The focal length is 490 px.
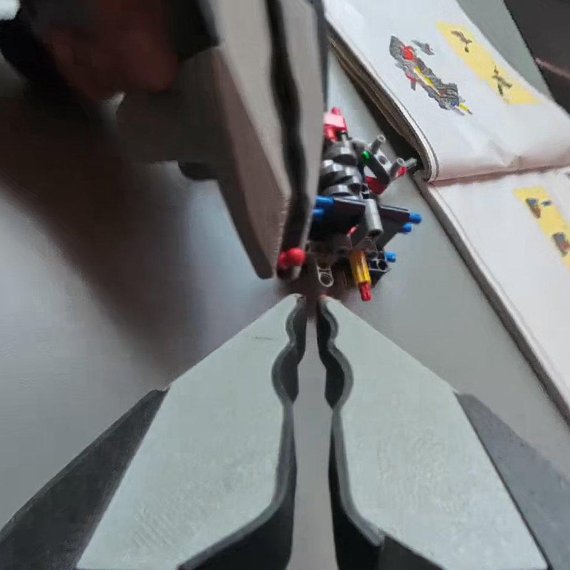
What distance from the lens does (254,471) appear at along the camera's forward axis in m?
0.076

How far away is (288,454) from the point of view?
0.262 ft

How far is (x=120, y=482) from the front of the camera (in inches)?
2.94

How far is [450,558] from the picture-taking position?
0.198 ft

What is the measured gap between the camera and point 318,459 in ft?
0.609

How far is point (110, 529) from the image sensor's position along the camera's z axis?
0.067 meters

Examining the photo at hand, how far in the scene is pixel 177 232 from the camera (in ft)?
0.721

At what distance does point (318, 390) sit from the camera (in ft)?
0.667

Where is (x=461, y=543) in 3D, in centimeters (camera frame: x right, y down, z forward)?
(2.5, 3.6, 6.2)

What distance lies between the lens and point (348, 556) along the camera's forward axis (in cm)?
7.0

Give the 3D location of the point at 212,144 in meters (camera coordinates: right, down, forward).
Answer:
(-0.020, -0.039, 0.149)
